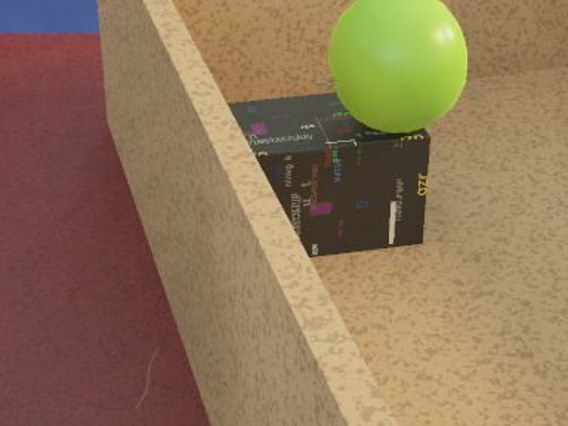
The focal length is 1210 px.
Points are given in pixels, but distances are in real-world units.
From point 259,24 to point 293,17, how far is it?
2.4cm

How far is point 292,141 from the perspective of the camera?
67.2 centimetres

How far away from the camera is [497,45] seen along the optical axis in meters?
0.891

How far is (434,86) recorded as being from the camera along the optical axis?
63.5 centimetres

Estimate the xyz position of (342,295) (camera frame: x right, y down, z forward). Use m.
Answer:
(0.032, 0.045, 0.673)

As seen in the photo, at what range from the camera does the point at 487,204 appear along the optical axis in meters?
0.753

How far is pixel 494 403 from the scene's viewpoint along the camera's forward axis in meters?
0.598

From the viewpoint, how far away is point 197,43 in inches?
32.42

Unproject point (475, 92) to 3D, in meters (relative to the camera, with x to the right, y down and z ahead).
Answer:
(0.138, -0.087, 0.882)

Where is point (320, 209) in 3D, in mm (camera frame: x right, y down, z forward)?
(20, -2, 687)

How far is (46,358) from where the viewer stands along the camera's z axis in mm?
630

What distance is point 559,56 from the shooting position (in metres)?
0.912

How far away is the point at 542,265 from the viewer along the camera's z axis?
698 mm
